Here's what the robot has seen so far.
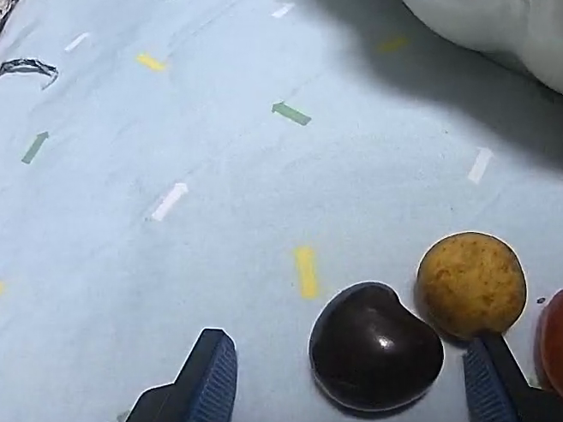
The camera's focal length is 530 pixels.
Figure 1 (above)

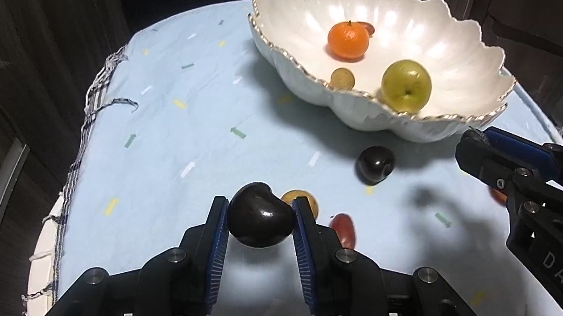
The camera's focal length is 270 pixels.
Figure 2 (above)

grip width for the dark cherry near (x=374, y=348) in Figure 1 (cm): 2.9
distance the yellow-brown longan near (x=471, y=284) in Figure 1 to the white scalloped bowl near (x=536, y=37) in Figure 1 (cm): 7.4
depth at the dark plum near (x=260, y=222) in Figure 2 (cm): 10.3
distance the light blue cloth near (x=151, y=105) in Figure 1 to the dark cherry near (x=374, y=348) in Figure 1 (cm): 12.5
